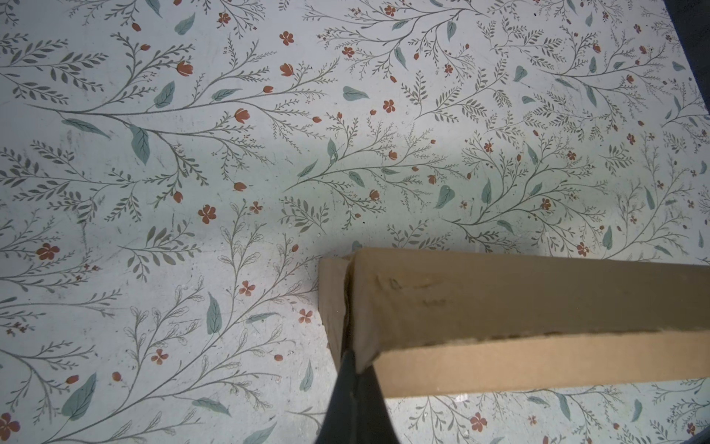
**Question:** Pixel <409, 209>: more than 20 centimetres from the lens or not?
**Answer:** Yes

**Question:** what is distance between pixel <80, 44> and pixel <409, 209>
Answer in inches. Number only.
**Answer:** 14.7

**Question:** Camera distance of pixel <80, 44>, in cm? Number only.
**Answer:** 24.8

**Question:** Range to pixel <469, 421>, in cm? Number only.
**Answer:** 26.7

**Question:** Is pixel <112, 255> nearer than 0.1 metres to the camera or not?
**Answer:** No

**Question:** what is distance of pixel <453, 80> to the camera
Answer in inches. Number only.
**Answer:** 13.3

